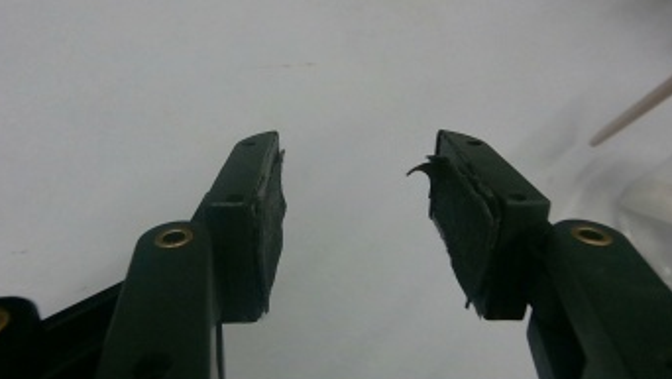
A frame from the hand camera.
- how much further is point (399, 81) than point (523, 342) from the cam
Answer in millimeters.
- The difference in camera distance, point (399, 81) minus point (523, 342), is 70 mm.
- How far does the camera sit from point (61, 260), in millimeters?
- The estimated depth of point (61, 260) from the camera is 176 mm.
- Between point (553, 116) and point (346, 63), how far is it, in millimeters?
- Measured point to point, point (346, 63) and point (553, 116) are 135 mm apart.
- What depth does the camera see point (305, 2) at, in millimeters?
- From where the picture was taken, point (305, 2) is about 286 mm away.
